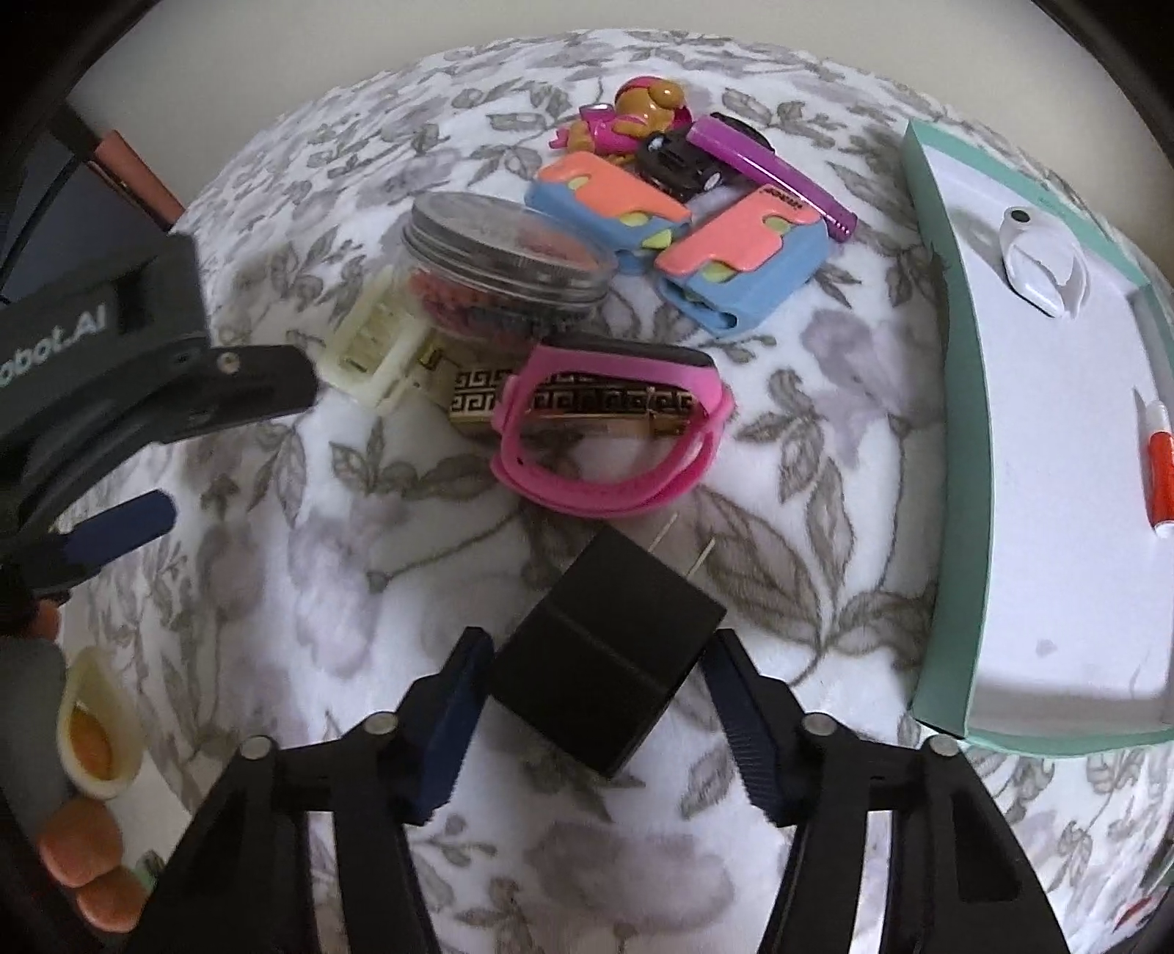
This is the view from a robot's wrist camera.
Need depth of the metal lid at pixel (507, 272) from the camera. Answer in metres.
~0.102 metres

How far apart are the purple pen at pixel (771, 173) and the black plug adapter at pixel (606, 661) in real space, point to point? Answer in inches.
~7.4 inches

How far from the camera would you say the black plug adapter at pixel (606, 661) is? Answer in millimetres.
~101 millimetres

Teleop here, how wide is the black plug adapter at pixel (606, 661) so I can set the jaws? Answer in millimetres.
~39 millimetres

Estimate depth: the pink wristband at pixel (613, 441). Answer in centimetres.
~14.2 centimetres

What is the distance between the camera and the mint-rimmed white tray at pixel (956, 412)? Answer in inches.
~4.5 inches

